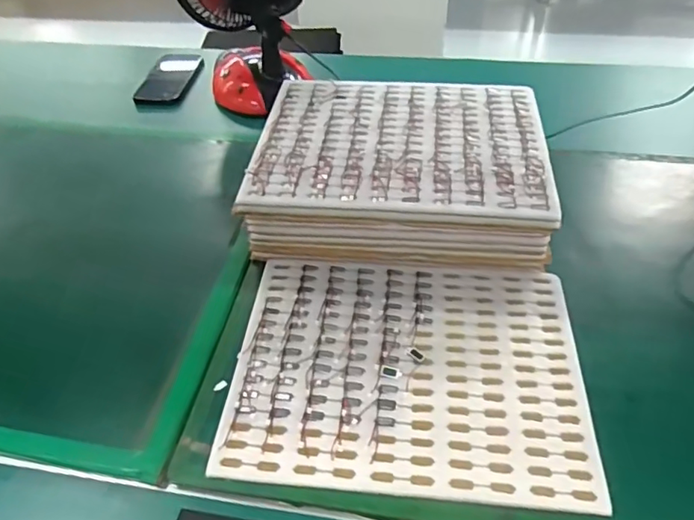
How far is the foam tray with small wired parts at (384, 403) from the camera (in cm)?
52.1
